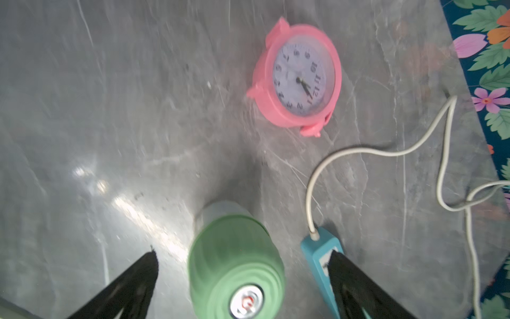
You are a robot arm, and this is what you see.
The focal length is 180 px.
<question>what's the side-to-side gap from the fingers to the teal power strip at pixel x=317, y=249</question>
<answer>10 cm to the right</answer>
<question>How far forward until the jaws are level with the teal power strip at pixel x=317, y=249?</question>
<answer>11 cm</answer>
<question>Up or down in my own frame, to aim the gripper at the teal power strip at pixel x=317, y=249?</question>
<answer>down</answer>
